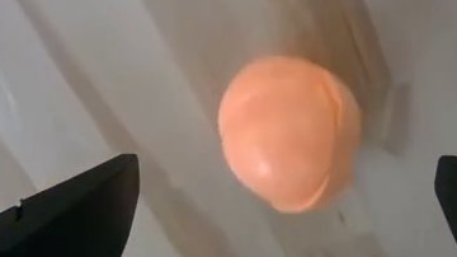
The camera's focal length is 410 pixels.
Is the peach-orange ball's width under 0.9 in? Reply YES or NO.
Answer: NO
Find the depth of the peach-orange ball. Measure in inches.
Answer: 5.7 in
